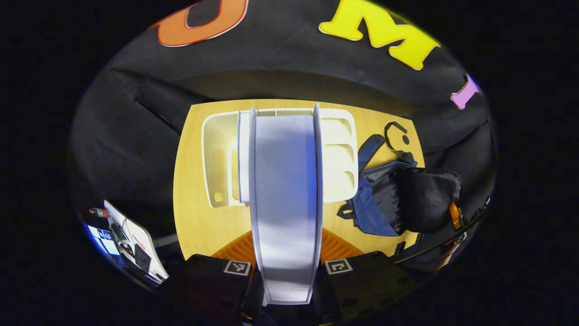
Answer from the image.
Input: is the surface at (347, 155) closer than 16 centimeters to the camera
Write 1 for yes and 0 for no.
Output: 0
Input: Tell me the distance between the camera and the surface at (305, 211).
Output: 8.1 centimeters.
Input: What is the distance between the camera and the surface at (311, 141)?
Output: 8.6 centimeters.
